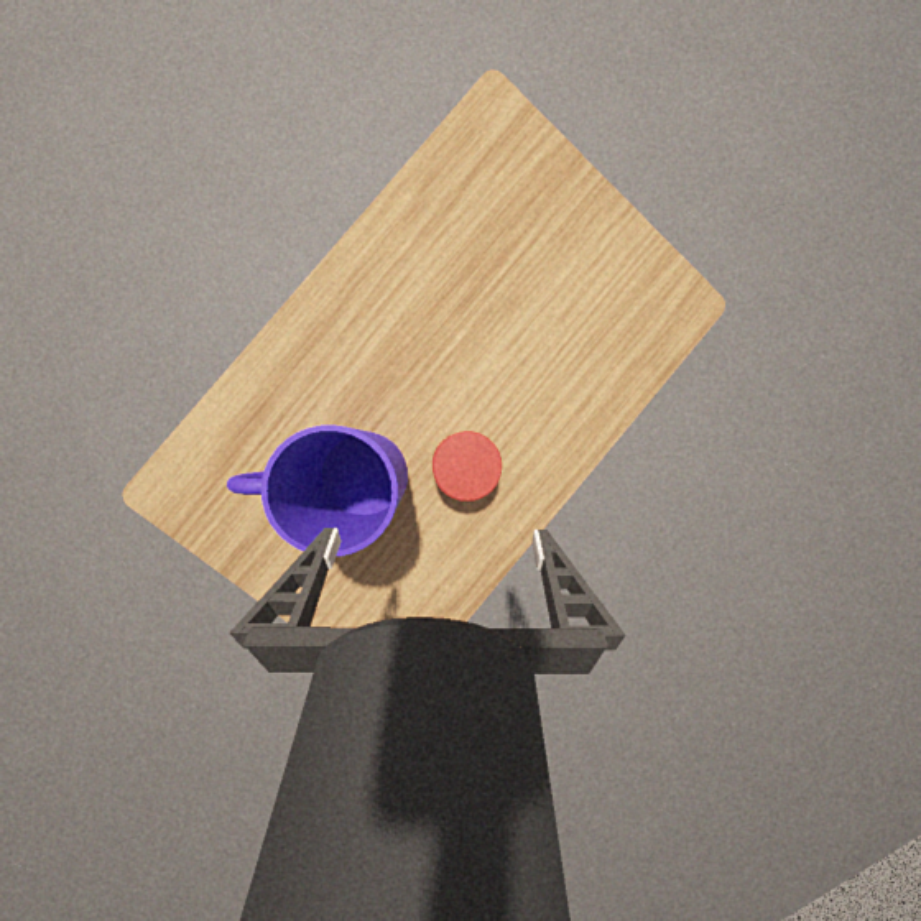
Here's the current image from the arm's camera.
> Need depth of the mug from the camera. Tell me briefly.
28.4 centimetres, roughly.
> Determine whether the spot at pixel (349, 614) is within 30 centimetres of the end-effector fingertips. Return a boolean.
true
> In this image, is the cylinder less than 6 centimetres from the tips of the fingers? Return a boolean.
false
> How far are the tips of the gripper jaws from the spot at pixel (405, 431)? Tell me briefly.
15.3 centimetres.
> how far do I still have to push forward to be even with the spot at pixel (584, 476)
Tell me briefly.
13.1 centimetres ahead.
